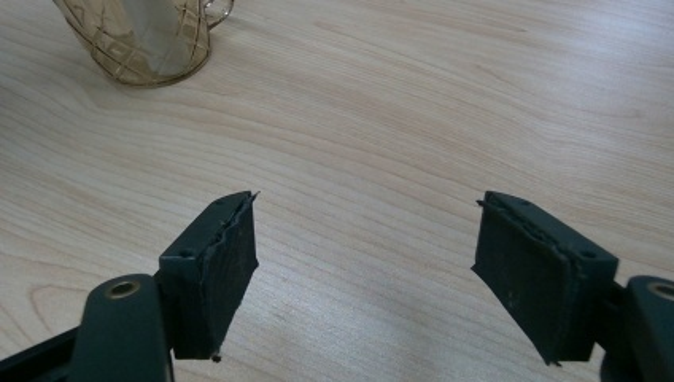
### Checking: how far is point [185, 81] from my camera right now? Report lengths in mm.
211

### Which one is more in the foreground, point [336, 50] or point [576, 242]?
point [576, 242]

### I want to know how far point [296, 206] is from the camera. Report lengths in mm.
163

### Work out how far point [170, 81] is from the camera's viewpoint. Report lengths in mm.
208

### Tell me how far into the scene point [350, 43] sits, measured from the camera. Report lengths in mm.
235

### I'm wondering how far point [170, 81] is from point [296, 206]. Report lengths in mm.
118

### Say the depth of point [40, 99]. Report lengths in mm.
200

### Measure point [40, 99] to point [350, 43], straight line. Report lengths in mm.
191

